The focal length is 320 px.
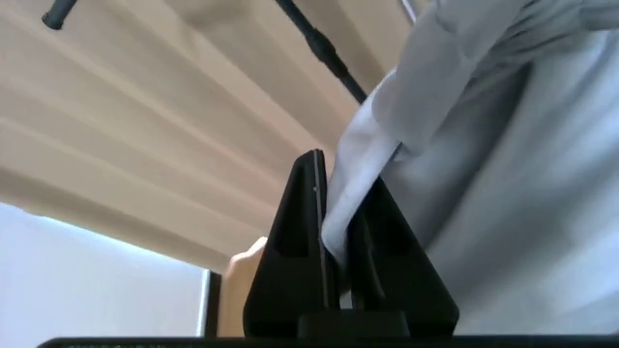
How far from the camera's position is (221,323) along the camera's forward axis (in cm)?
156.3

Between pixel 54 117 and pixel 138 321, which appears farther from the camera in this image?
pixel 138 321

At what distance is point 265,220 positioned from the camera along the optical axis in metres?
1.377

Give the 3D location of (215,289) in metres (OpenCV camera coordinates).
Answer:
(-0.456, 0.596, 1.609)

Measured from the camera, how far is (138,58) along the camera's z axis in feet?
2.445

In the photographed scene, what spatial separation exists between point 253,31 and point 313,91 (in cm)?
22.8

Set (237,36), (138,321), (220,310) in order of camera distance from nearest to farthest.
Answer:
(237,36) < (138,321) < (220,310)

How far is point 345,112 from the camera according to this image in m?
0.940

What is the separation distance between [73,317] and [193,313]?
0.509 meters

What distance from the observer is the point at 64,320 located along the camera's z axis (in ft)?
3.358

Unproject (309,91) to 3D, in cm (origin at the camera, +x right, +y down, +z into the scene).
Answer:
(1.3, -22.6, 86.2)

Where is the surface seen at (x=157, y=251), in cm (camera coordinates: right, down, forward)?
(-64.0, 34.1, 136.5)

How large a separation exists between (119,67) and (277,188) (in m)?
0.646

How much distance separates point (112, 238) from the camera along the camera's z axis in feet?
4.064

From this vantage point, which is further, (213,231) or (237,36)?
(213,231)

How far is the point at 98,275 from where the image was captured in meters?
1.154

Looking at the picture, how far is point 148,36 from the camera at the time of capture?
0.713m

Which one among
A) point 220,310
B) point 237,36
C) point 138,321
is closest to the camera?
point 237,36

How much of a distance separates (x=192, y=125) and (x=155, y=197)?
40.4 cm

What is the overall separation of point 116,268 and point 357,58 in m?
1.173

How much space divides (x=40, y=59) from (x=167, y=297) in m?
1.035

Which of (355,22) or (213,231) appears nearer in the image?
(355,22)

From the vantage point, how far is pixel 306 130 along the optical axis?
96.5 centimetres
